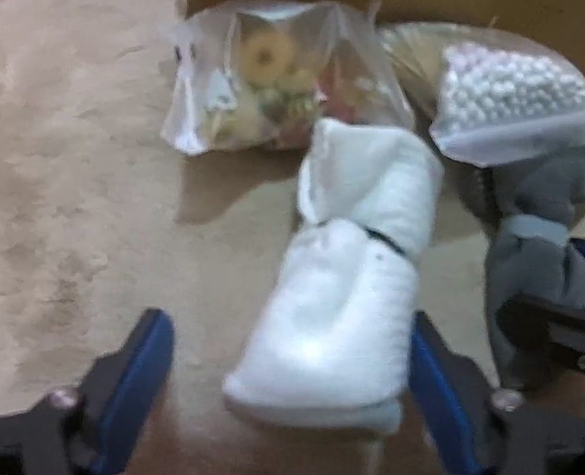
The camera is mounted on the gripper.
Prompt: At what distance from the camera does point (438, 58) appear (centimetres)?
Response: 14.0 centimetres

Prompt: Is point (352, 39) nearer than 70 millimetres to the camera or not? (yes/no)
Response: No

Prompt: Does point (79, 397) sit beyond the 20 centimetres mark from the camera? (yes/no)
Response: No

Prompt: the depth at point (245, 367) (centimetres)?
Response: 9.5 centimetres

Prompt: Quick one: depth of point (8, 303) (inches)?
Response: 4.3 inches

